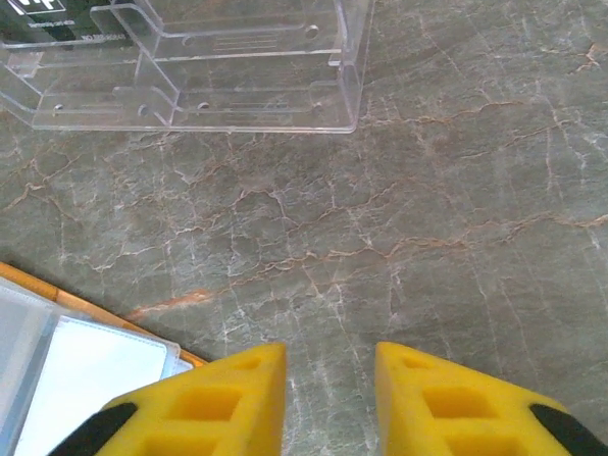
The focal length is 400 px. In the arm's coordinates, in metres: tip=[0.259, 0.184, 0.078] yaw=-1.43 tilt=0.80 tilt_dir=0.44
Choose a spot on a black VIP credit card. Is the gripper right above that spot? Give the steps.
Black VIP credit card: pixel (46, 5)
Going straight down, the gripper lands at: (380, 351)
Error right in the picture ≈ -0.145 m
Error up in the picture ≈ 0.156 m
Picture right, in the arm's axes = (cos(yaw), sin(yaw)) = (cos(-1.43), sin(-1.43)) = (0.140, -0.990)
Picture up, in the arm's axes = (-sin(yaw), cos(yaw)) = (0.990, 0.140)
Move = error right × picture right + error up × picture up = -0.145 × (0.140, -0.990) + 0.156 × (0.990, 0.140) = (0.134, 0.165) m
Target = tip + move = (0.259, 0.184) + (0.134, 0.165) = (0.393, 0.349) m
Distance to move = √(0.134² + 0.165²) = 0.213 m
Lined up (within 0.02 m)? 0.213 ≥ 0.02, so no
